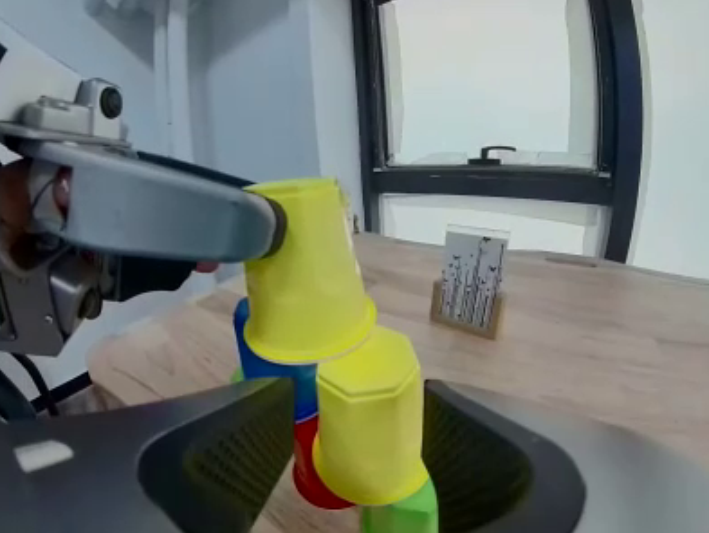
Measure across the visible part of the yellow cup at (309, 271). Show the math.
Physical span ≈ 8.0 cm
Endpoints: (309, 179), (309, 362)
Span in pixels = 362 − 179 = 183 px
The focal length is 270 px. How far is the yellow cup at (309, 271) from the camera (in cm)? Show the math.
Depth = focal length × physical span ÷ span in pixels = 270 × 8.0 ÷ 183 = 11.8 cm
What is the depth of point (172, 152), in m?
1.048
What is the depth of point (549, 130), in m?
0.766
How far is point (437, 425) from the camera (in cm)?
8.0
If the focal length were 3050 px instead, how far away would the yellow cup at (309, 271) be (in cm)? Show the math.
Depth = focal length × physical span ÷ span in pixels = 3050 × 8.0 ÷ 183 = 133.3 cm
